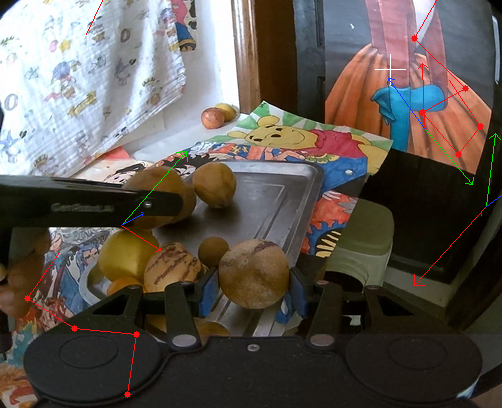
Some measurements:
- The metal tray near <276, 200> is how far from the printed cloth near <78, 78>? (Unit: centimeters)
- 45.5cm.
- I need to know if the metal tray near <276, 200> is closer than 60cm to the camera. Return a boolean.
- True
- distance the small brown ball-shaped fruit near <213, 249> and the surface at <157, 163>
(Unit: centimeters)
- 30.4cm.
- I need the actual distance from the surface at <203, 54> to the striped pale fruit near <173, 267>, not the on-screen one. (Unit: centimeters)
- 63.7cm.
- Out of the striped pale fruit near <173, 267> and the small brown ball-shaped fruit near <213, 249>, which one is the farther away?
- The small brown ball-shaped fruit.
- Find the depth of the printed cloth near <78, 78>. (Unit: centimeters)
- 30.6cm.
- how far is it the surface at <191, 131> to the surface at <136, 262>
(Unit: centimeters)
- 49.8cm.
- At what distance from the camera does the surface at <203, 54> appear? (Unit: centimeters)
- 54.6cm.
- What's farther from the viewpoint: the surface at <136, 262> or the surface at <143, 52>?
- The surface at <143, 52>.
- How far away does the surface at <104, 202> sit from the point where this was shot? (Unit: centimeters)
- 10.6cm.
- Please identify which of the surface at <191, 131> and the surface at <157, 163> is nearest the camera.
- The surface at <157, 163>.
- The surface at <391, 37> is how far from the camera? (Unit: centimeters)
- 45.4cm.
